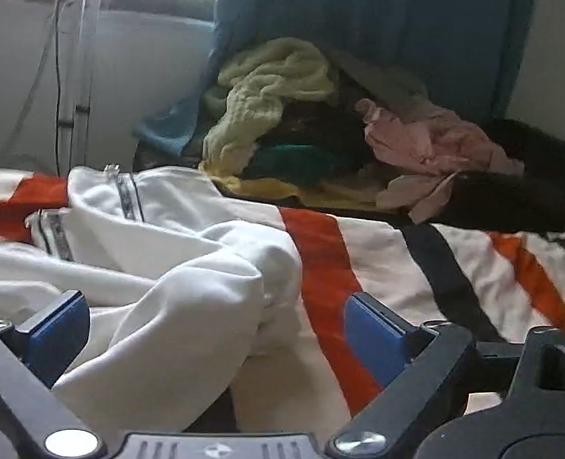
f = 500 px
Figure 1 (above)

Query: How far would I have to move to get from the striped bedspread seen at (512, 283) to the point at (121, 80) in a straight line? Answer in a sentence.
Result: A string stretched from the striped bedspread seen at (512, 283) to the point at (121, 80) would measure 1414 millimeters.
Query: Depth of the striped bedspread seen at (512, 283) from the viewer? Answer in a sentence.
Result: The striped bedspread seen at (512, 283) appears at a camera distance of 770 millimeters.
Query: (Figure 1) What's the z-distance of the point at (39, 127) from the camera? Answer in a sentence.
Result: The z-distance from the camera to the point at (39, 127) is 1536 millimeters.
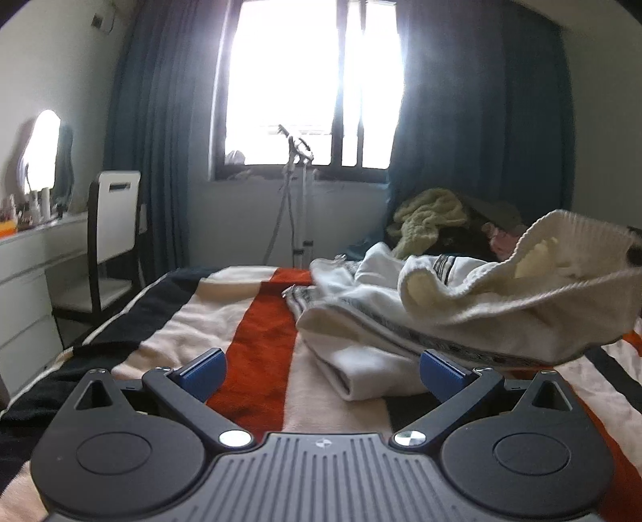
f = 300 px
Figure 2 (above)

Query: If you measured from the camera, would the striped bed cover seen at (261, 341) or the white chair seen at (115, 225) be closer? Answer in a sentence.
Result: Comparing the striped bed cover seen at (261, 341) with the white chair seen at (115, 225), the nearer to the camera is the striped bed cover.
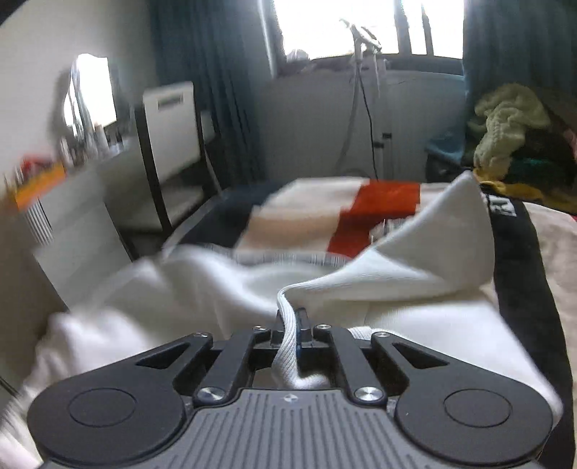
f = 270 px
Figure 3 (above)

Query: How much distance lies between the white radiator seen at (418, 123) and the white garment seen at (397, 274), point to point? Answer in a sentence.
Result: The direct distance between the white radiator seen at (418, 123) and the white garment seen at (397, 274) works out to 1299 millimeters.
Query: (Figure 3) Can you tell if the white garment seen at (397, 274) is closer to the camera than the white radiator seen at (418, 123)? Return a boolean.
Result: true
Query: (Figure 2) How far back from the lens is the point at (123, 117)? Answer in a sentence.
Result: The point at (123, 117) appears at a camera distance of 1358 millimeters.
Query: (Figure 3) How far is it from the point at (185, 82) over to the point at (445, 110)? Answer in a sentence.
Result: Measured point to point, the point at (185, 82) and the point at (445, 110) are 1489 millimeters apart.
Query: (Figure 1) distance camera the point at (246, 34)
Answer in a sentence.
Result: Along the camera's viewing axis, the point at (246, 34) is 1589 millimeters out.
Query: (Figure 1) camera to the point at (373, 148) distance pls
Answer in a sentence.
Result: The estimated depth of the point at (373, 148) from the camera is 1465 millimeters.
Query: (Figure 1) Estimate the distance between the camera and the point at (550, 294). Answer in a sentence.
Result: By my estimate, the point at (550, 294) is 760 millimeters from the camera.
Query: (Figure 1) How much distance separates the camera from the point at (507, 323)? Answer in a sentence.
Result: The distance from the camera to the point at (507, 323) is 682 millimeters.
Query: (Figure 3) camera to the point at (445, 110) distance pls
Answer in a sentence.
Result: Looking through the camera, the point at (445, 110) is about 1042 millimeters away.
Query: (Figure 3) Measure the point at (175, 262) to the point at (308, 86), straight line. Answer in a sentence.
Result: The segment joining the point at (175, 262) and the point at (308, 86) has a length of 1379 millimeters.
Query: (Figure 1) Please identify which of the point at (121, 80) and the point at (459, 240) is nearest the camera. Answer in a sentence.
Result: Depth-wise, of the point at (121, 80) and the point at (459, 240), the nearer is the point at (459, 240).
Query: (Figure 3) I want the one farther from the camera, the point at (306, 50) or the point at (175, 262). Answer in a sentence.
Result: When the point at (306, 50) and the point at (175, 262) are compared by camera distance, the farther is the point at (306, 50).
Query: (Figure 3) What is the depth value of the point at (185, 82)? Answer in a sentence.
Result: By my estimate, the point at (185, 82) is 1321 millimeters from the camera.
